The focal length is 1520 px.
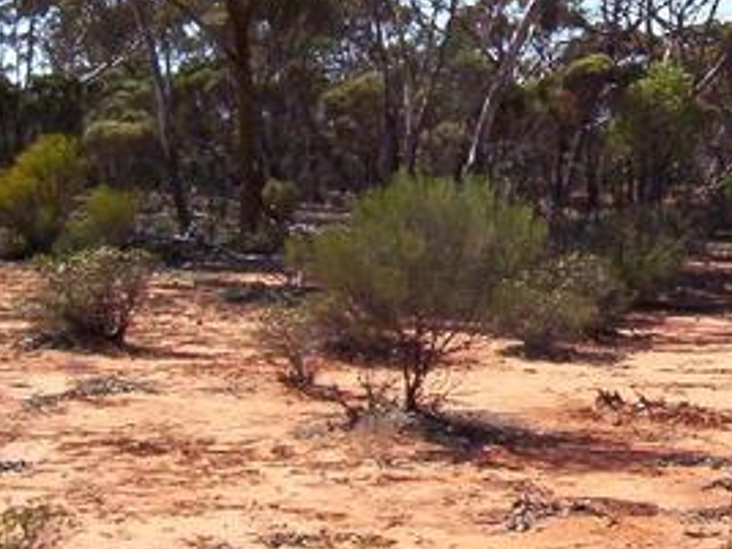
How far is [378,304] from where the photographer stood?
36.7ft

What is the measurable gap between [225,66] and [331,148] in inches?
298

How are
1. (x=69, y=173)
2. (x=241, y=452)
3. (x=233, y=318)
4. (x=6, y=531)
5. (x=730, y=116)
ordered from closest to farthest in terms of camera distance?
(x=6, y=531)
(x=241, y=452)
(x=233, y=318)
(x=69, y=173)
(x=730, y=116)

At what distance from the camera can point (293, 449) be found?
10098mm

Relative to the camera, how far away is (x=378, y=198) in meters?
12.0

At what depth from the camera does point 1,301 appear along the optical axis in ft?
60.3

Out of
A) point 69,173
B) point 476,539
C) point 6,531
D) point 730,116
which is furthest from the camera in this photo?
point 730,116

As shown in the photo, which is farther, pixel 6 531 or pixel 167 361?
pixel 167 361

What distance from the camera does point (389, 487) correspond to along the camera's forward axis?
899 centimetres

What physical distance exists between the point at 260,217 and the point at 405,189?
16.1 meters

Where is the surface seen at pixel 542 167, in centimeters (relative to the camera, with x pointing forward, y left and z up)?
(4252, -496, 300)

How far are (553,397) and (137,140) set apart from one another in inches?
1080

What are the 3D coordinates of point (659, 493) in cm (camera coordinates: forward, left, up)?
(903, -176, -131)

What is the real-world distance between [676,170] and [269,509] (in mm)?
24971

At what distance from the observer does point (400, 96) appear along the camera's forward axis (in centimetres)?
3841

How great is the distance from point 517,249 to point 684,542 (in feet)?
15.3

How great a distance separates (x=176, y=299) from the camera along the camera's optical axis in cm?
1953

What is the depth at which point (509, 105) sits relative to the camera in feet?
110

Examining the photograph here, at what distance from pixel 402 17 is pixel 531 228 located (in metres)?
20.7

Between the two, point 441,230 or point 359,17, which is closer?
point 441,230

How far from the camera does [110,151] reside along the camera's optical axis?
127ft

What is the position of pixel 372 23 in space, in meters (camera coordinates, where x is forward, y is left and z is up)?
(32.45, -0.15, 5.37)

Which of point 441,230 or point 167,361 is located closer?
point 441,230
